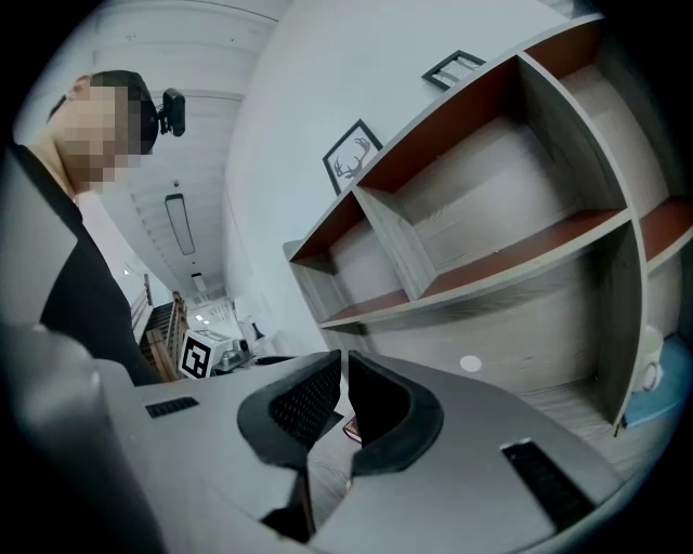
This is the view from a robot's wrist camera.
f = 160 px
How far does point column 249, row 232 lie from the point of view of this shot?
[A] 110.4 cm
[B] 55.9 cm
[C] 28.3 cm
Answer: [A]
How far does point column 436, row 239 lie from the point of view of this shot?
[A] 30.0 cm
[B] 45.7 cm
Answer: [A]
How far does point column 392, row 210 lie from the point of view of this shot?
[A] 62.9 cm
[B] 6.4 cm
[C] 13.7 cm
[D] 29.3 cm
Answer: [D]
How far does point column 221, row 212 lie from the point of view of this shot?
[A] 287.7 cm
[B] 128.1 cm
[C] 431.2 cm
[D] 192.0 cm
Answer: [D]
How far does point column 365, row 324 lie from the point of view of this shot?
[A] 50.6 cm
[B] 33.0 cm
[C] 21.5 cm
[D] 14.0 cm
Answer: [A]
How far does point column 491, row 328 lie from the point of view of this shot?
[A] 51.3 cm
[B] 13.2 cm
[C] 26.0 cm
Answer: [C]
